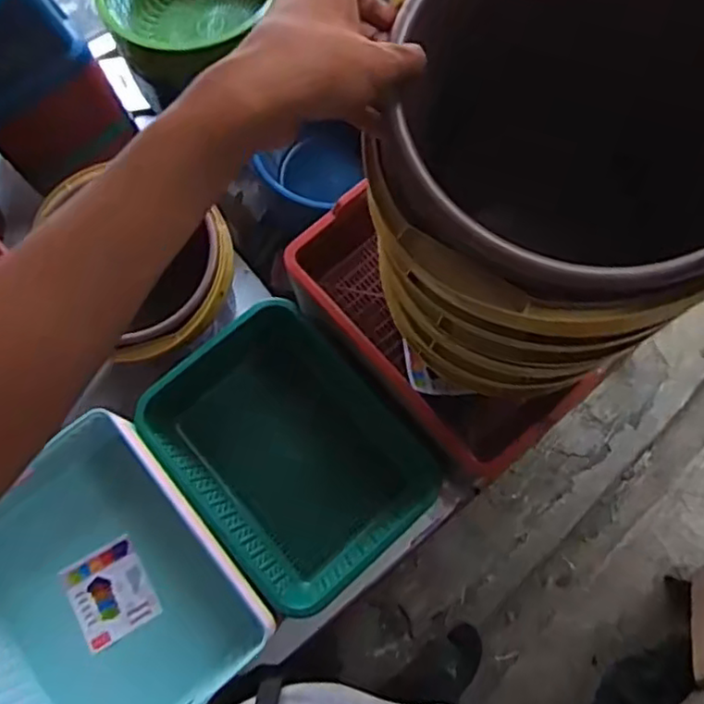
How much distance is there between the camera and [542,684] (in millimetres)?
1384

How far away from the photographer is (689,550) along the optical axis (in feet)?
4.707

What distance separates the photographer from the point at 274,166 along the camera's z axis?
1091 mm

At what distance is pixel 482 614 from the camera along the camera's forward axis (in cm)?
143.3

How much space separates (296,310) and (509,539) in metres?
0.885

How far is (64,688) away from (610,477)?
1198mm

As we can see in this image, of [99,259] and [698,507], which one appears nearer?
[99,259]

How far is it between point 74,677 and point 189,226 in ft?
2.117

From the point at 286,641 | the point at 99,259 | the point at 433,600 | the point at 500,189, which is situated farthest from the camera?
the point at 433,600

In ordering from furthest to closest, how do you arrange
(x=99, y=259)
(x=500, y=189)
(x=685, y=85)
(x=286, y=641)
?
(x=286, y=641), (x=500, y=189), (x=685, y=85), (x=99, y=259)

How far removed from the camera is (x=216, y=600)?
29.68 inches

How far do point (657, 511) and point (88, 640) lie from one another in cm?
123.1

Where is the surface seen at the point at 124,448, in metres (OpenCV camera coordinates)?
(-0.269, 0.113, 0.781)

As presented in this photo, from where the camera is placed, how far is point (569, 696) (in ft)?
4.498

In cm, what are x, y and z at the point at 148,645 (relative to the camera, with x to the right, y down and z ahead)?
(-23.3, 33.5, 76.9)

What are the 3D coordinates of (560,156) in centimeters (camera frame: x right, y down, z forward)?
(23.6, -22.2, 71.4)

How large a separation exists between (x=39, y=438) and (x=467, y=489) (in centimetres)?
84.7

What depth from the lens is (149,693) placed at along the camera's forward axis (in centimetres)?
75.3

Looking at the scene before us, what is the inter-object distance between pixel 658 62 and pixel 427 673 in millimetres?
1188

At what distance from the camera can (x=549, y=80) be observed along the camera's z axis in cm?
68.8

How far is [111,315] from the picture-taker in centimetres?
32.8

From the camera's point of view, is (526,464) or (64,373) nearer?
(64,373)

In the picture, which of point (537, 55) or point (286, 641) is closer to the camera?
point (537, 55)
